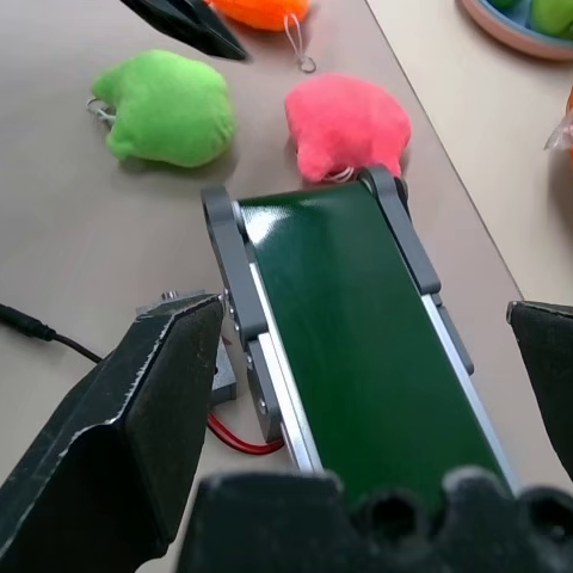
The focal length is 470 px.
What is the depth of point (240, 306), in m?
0.219
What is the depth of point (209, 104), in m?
0.314
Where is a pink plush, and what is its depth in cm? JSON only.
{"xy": [347, 125], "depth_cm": 32.0}
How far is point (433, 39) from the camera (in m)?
0.461
